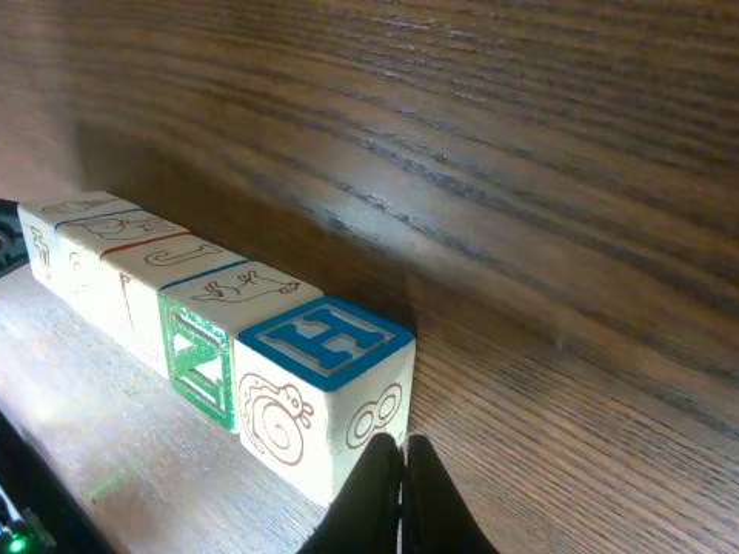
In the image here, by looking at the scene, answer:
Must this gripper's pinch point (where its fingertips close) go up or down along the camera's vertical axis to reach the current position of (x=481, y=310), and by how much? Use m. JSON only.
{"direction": "up", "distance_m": 0.028}

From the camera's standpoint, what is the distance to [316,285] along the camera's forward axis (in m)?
0.135

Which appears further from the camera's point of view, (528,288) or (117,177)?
(117,177)

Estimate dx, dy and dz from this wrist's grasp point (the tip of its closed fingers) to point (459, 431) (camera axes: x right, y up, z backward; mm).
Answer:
(16, -2, -22)

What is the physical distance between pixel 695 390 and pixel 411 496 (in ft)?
0.168

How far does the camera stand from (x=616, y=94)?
0.076 metres

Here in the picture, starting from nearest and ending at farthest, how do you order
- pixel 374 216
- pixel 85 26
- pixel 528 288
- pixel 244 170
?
1. pixel 528 288
2. pixel 374 216
3. pixel 244 170
4. pixel 85 26

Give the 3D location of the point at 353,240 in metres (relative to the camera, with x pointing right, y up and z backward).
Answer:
(-0.004, 0.009, -0.122)

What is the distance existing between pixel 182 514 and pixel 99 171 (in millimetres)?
167

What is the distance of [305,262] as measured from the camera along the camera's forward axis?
13.6 cm

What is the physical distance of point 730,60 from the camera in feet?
0.214

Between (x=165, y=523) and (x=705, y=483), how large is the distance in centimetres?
26.7

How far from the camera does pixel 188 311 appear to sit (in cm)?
12.1

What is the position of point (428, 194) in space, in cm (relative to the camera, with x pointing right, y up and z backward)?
(1.3, 1.7, -10.4)

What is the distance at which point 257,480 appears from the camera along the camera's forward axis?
18.9cm

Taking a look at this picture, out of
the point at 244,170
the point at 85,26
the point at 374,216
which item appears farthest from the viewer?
the point at 85,26

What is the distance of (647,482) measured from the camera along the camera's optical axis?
0.090 meters

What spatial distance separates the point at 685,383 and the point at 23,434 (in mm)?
510

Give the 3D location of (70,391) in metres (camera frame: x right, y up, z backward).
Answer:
(-0.181, -0.070, -0.312)

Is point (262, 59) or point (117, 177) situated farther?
point (117, 177)

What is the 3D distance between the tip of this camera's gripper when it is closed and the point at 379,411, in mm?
17

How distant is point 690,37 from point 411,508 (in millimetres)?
76

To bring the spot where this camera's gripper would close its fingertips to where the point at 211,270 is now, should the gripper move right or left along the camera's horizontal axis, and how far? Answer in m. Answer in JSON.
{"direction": "left", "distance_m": 0.048}

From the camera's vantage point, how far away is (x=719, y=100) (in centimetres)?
6.7

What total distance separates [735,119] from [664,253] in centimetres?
2.2

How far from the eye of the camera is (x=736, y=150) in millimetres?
68
